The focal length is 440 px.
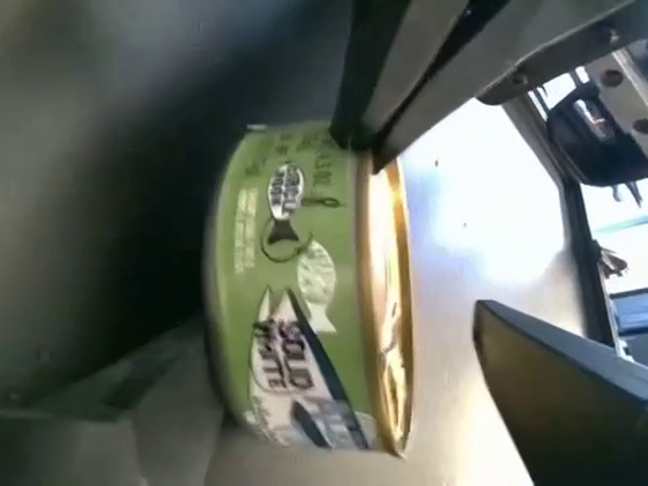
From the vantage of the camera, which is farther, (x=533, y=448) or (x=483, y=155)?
(x=483, y=155)

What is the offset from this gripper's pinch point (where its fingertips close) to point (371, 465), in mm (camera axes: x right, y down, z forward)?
(8, 63, 52)

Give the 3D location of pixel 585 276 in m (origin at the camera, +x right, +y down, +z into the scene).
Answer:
(0.305, 0.039, 0.513)

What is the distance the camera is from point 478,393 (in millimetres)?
240

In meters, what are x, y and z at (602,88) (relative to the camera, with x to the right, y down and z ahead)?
(0.083, -0.046, 0.130)

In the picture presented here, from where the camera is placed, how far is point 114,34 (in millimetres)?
129

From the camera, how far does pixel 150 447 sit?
0.206 ft

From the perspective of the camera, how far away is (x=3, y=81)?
10.3cm

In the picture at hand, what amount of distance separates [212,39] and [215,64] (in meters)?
0.01

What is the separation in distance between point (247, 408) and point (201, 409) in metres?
0.01

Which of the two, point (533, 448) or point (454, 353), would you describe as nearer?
point (533, 448)

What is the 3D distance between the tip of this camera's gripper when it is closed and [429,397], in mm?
115

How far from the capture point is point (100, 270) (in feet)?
0.35

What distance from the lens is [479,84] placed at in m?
0.09

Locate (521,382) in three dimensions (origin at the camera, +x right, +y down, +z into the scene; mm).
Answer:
(39, 27, 86)

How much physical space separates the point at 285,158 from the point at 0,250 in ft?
0.21

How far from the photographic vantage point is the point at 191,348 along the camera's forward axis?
0.253ft

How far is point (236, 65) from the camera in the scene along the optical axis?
16.7 centimetres

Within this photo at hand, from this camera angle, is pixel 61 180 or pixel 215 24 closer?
pixel 61 180

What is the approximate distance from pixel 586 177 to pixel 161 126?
0.15 metres

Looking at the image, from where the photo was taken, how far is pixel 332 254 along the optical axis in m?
0.08

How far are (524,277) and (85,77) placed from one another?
0.34m

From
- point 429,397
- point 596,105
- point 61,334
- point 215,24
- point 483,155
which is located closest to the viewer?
point 61,334

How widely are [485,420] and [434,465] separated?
0.06 meters

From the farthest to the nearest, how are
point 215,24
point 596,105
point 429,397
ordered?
point 429,397, point 215,24, point 596,105

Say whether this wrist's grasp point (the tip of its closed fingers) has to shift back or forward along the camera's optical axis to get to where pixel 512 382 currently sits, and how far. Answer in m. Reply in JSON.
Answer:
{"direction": "back", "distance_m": 0.020}

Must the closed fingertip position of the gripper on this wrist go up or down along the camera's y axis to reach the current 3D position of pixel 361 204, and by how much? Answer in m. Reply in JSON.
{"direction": "up", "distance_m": 0.026}
